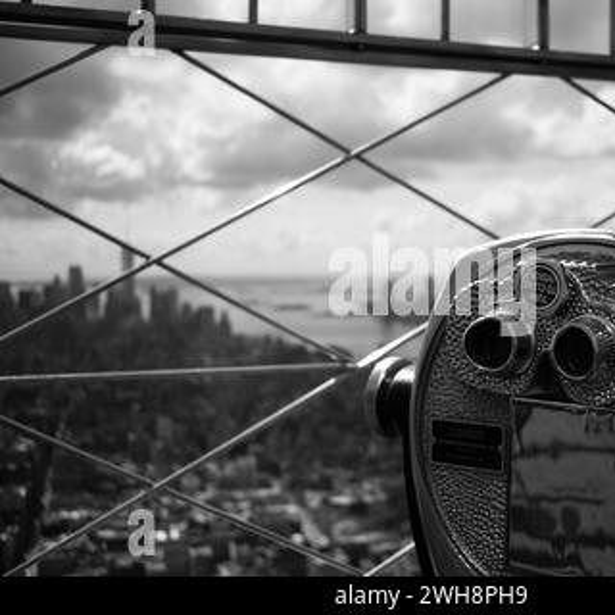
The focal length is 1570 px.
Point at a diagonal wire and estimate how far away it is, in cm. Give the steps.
Pixel: (344, 147)
Edges: (175, 50), (494, 235)
Apparent size = √((494 - 175)² + (235 - 50)²) = 369 px
True size ≈ 45.0 cm
Distance from the camera = focal length · true size / apparent size = 1570 · 45.0 / 369 = 191.5 cm
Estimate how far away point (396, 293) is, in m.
1.774
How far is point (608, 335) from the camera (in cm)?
118.8
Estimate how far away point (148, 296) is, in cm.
197.3
